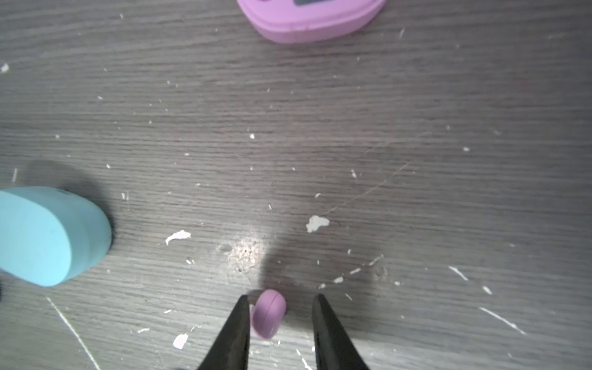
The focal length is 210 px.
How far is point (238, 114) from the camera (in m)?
0.099
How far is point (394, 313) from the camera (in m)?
0.099
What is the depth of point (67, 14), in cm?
10.6
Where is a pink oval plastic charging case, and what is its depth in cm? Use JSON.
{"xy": [288, 21], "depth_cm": 7.3}
